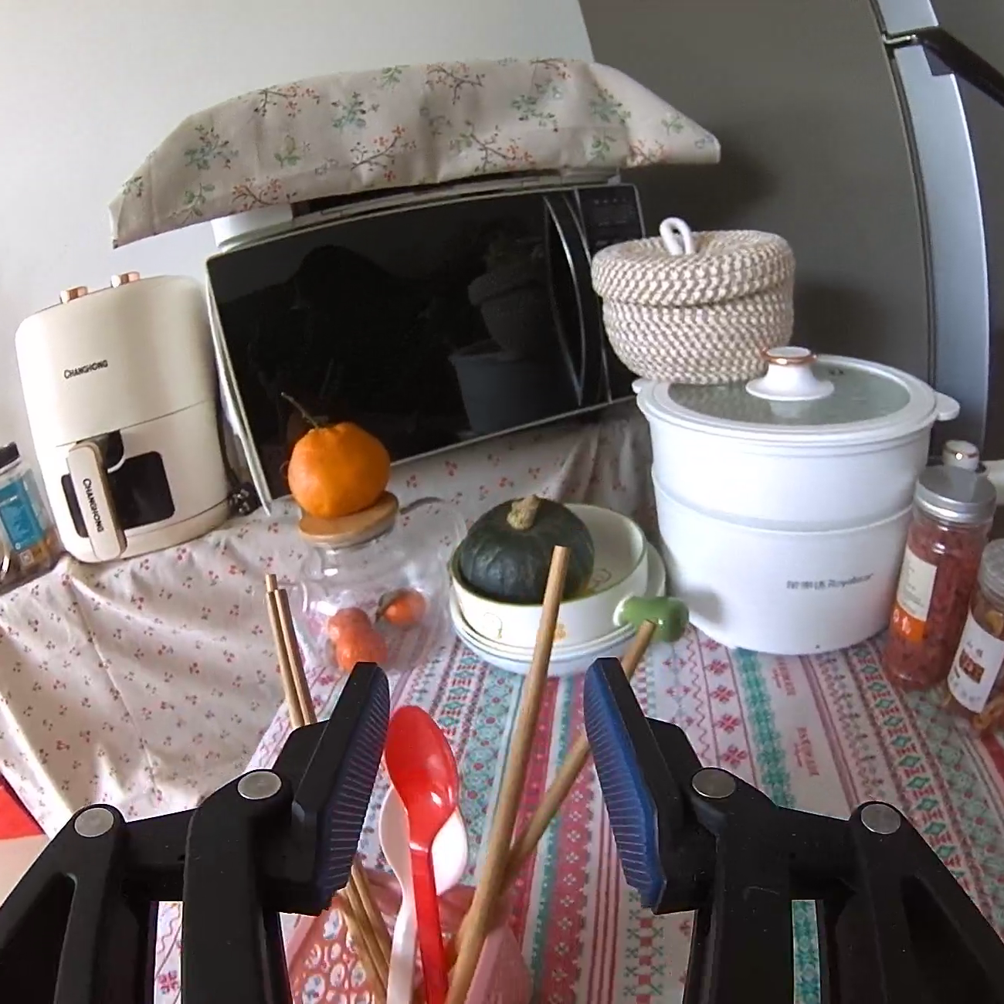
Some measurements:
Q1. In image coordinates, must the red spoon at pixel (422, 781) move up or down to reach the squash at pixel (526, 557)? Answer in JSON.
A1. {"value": "up"}

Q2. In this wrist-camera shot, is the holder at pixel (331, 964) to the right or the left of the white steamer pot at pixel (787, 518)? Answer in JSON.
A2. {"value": "left"}

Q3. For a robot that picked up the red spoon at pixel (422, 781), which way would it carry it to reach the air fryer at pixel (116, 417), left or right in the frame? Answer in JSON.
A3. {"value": "left"}

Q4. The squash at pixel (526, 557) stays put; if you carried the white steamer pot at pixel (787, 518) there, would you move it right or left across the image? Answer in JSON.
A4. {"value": "left"}

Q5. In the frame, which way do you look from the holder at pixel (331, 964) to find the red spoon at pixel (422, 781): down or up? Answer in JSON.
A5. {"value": "up"}

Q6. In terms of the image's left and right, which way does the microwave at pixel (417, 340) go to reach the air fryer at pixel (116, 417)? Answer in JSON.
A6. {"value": "left"}

